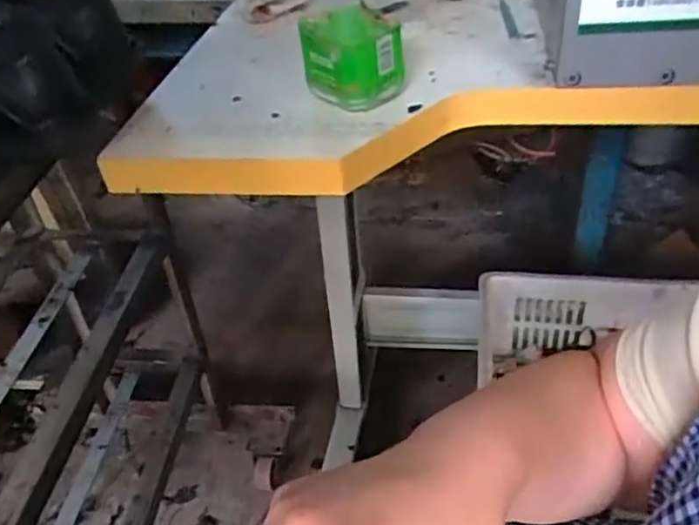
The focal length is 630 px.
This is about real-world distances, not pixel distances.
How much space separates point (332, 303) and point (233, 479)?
38.3cm

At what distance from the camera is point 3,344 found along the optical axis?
4.230 feet

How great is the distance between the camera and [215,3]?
1134 mm

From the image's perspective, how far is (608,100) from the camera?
58.4 cm

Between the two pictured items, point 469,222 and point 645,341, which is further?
point 469,222

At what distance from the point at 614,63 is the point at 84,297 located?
1191 mm

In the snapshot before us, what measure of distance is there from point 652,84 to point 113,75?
0.53m

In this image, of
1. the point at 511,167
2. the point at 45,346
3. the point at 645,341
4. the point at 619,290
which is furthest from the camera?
the point at 511,167

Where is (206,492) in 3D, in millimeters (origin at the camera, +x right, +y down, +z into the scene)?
(-262, 422, 1154)

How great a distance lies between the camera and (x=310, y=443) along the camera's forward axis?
3.982ft

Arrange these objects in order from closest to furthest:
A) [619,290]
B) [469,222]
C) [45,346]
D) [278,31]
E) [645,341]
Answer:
[645,341], [278,31], [619,290], [45,346], [469,222]

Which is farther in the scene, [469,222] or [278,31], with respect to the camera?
[469,222]

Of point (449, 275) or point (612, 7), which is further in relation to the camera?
point (449, 275)

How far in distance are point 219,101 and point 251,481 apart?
74.5cm

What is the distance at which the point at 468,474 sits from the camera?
0.24 metres

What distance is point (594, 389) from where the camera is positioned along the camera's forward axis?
0.37m

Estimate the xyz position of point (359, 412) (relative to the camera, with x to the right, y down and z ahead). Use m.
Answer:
(0.021, 0.294, 1.231)

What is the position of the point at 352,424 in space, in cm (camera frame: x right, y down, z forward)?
(0.5, 31.9, 123.4)

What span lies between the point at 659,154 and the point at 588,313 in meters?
0.74

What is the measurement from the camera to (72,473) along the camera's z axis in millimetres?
1221

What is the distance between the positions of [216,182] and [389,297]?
618mm

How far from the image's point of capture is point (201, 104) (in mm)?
645

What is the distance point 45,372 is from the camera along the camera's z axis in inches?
55.20
